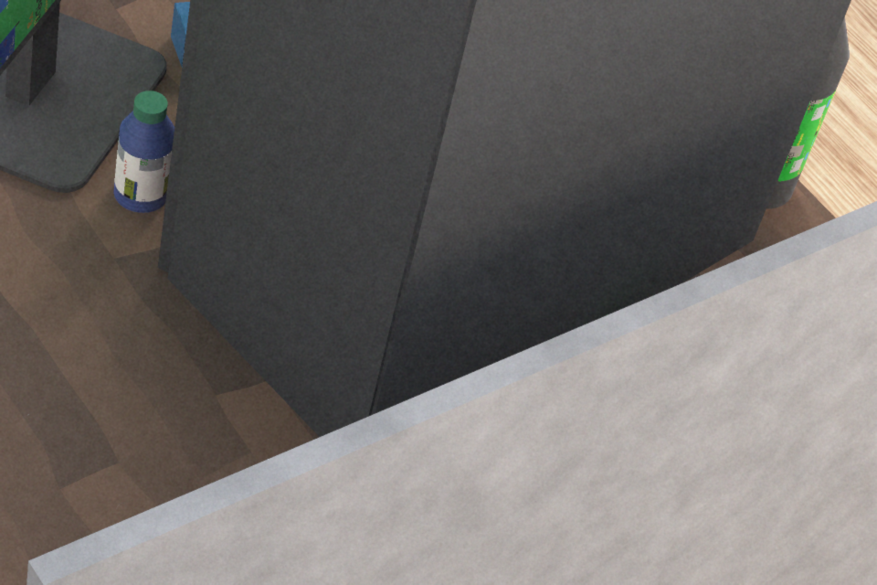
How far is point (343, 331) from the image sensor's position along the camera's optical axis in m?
1.83

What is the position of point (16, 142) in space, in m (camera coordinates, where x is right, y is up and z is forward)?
(-0.397, 0.142, 2.095)

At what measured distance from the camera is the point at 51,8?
2055mm

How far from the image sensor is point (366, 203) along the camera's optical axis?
172.5 cm

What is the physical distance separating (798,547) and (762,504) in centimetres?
15.9

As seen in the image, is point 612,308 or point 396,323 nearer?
point 396,323

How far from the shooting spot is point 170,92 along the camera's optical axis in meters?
2.19

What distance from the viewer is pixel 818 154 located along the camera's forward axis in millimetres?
3414

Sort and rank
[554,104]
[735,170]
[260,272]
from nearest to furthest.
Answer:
[554,104]
[260,272]
[735,170]

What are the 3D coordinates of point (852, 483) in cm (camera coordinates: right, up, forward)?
(38.4, -17.7, 205.9)

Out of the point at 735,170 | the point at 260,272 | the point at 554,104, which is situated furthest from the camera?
the point at 735,170

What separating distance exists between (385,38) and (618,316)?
265 millimetres

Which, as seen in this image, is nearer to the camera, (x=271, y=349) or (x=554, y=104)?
(x=554, y=104)

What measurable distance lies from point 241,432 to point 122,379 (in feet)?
0.38

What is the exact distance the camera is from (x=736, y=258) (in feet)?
7.14

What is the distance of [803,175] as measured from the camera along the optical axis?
11.073 feet

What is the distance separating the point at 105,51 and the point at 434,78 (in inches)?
27.36

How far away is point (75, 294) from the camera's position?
1995mm

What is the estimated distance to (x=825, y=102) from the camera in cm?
213.3

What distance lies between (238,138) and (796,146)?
2.014 ft

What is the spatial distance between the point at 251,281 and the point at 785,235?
0.59 metres

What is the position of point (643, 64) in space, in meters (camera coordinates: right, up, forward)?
(0.163, 0.181, 1.766)

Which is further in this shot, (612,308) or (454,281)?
(612,308)
